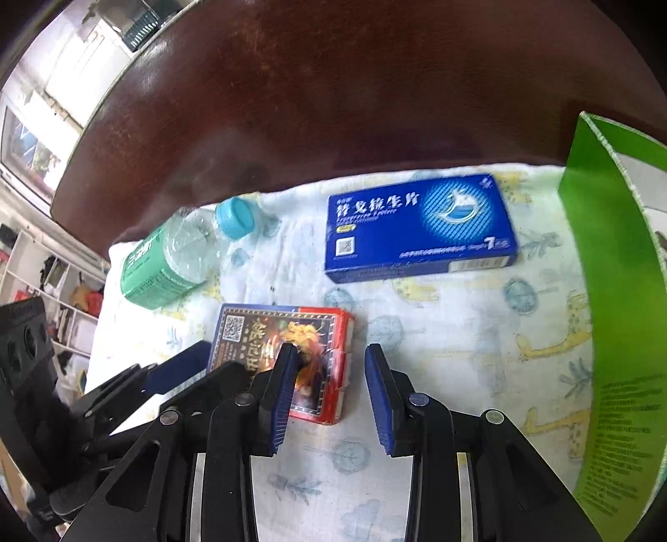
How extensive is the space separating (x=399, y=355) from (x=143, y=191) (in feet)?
0.777

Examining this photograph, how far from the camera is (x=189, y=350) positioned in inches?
5.54

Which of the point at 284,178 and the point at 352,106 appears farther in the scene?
the point at 284,178

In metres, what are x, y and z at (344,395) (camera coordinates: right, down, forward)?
(0.006, 0.054, 0.119)

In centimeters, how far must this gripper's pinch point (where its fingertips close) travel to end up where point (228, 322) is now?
6.3

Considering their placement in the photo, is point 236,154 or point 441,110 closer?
point 441,110

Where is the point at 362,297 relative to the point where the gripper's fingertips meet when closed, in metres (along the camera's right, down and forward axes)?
(0.015, -0.030, 0.009)

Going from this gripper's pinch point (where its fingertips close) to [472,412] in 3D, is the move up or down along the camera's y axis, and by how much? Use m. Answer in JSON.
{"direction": "down", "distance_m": 0.022}

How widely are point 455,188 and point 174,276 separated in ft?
0.628

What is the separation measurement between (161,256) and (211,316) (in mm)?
58

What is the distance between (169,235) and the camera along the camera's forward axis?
0.157 meters

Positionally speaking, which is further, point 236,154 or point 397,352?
point 236,154

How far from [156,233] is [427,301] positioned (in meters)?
0.196

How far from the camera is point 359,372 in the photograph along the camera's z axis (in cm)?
12.2

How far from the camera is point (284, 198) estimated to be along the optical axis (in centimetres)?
16.3

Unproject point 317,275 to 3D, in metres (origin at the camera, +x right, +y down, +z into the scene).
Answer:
(-0.009, -0.006, 0.152)

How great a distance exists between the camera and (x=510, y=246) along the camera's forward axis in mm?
100

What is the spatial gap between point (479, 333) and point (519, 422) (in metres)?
0.050

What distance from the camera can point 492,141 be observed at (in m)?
0.107

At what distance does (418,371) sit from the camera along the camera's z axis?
0.368 feet

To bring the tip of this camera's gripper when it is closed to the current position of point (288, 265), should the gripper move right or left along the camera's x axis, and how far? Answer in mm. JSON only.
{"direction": "left", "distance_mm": 29}

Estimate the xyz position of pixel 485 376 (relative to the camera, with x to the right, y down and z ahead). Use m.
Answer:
(0.071, 0.042, 0.099)

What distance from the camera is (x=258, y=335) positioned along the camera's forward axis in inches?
4.99

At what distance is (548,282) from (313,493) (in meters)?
0.166

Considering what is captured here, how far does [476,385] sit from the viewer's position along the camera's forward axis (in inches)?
3.90
